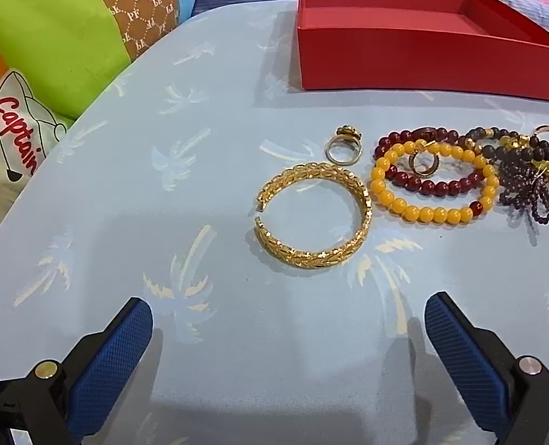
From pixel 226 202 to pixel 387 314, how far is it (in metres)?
0.10

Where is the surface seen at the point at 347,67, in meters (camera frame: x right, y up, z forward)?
(0.052, 0.109, 0.215)

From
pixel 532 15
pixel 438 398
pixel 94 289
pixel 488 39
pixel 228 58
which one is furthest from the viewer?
pixel 532 15

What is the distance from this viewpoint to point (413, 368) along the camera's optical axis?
11.2cm

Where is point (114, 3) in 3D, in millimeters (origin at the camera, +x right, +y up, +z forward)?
(-186, 245, 289)

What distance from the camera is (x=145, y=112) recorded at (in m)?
0.24

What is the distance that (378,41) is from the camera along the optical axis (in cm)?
19.5

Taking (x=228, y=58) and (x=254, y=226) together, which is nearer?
(x=254, y=226)

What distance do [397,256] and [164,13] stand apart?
16.65 inches

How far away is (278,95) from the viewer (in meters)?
0.24

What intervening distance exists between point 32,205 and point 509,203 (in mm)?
304

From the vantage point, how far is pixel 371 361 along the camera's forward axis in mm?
117

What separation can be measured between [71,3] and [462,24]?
1.503 feet

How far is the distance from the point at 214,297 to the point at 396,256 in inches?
3.27

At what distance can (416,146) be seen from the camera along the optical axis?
6.79 inches

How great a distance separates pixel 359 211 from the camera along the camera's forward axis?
0.534ft

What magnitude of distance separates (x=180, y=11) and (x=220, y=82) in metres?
0.27

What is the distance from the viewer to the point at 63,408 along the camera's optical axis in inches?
2.35

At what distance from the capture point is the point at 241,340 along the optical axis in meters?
0.13

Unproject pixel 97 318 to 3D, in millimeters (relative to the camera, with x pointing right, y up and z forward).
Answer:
(-84, -46, 139)

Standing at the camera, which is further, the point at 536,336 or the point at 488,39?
the point at 488,39

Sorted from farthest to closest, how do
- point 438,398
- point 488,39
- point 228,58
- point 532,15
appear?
1. point 532,15
2. point 228,58
3. point 488,39
4. point 438,398

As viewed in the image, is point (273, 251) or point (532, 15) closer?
point (273, 251)
